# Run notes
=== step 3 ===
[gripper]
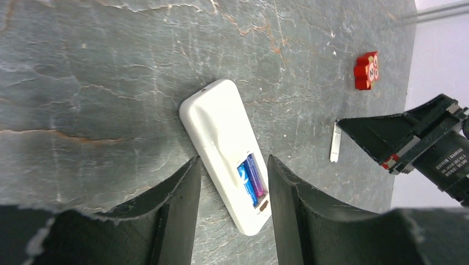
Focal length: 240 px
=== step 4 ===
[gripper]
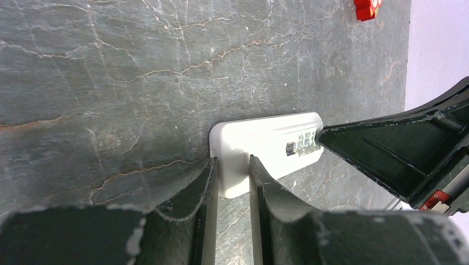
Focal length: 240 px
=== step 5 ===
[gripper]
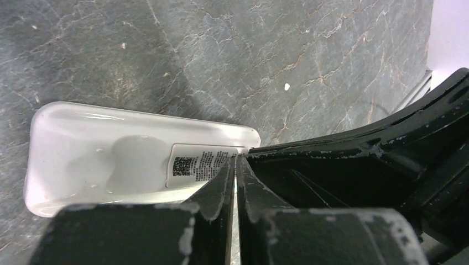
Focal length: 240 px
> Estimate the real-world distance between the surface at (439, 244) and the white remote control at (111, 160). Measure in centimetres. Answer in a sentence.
A straight line from the surface at (439, 244) to the white remote control at (111, 160) would be 13.1 centimetres long.
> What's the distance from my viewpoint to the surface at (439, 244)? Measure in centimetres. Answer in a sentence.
The camera depth at the surface at (439, 244) is 8.1 centimetres.
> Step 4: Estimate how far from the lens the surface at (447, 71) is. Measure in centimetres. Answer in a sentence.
From where the picture was taken, the surface at (447, 71) is about 59.1 centimetres away.
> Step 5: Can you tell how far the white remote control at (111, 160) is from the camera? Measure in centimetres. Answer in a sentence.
The camera depth at the white remote control at (111, 160) is 10.5 centimetres.
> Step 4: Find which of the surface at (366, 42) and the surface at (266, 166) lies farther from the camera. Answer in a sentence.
Seen from the camera, of the surface at (366, 42) and the surface at (266, 166) the further one is the surface at (366, 42).
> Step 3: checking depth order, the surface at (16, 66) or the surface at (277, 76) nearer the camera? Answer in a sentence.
Looking at the surface at (16, 66) and the surface at (277, 76), the camera sits closer to the surface at (16, 66).
